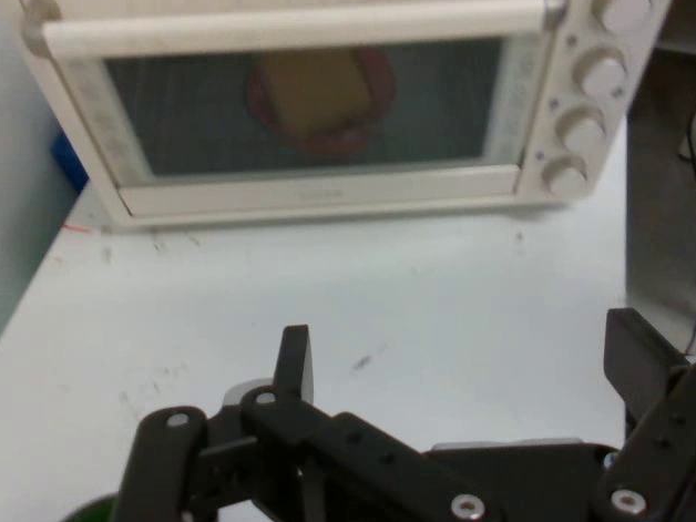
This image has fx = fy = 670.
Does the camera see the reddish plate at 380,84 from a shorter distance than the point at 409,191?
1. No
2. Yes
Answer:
2
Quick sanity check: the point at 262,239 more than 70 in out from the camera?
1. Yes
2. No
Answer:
2
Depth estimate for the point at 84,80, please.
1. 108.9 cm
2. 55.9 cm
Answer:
2
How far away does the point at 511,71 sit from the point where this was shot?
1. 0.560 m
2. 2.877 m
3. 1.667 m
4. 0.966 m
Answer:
1
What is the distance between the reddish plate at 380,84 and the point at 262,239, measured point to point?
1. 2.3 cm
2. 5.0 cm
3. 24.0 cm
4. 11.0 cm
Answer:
3
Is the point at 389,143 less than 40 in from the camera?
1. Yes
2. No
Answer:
1
